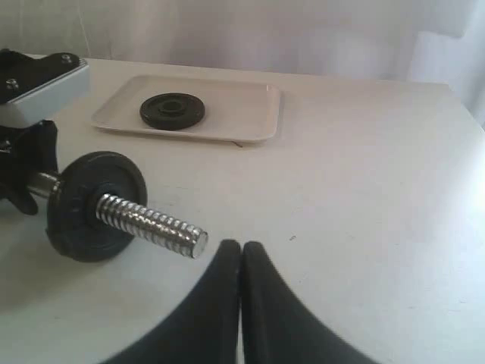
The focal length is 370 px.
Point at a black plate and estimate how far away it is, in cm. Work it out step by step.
Pixel: (172, 111)
Edge pixels: (139, 111), (204, 111)
Size in pixels = 204 − 139 = 65 px
True size ≈ 9.1 cm
Depth = focal length × true size ÷ size in pixels = 370 × 9.1 ÷ 65 = 51.8 cm
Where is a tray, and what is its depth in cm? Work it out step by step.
Pixel: (261, 114)
Edge pixels: (106, 102), (278, 115)
Size in pixels = √((278 − 106)² + (115 − 102)²) = 172 px
True size ≈ 26.2 cm
Depth = focal length × true size ÷ size in pixels = 370 × 26.2 ÷ 172 = 56.4 cm
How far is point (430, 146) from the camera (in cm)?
47.6
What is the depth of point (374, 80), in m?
0.662
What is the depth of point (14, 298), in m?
0.292
